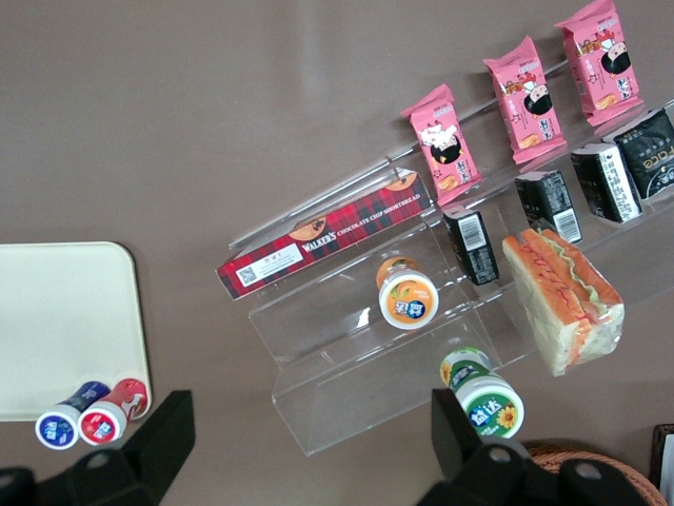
In this image, the depth of the sandwich is roughly 30.1 cm.
In the real world, the longest dimension of the sandwich is about 11.6 cm.
The real width of the sandwich is roughly 6.5 cm.
